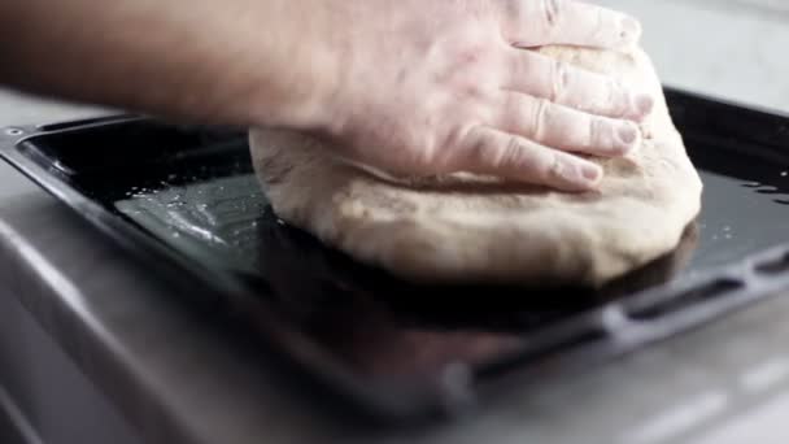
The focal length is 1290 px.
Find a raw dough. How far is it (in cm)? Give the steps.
Pixel: (496, 207)
Edge pixels: (278, 214), (698, 199)
Apparent size = √((698 − 278)² + (214 − 199)²) = 420 px
Physical size ≈ 24.0 cm
Depth = focal length × physical size ÷ apparent size = 1290 × 24.0 ÷ 420 = 73.7 cm
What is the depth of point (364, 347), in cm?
63.1
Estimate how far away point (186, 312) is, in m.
0.70
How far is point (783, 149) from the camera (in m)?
0.90
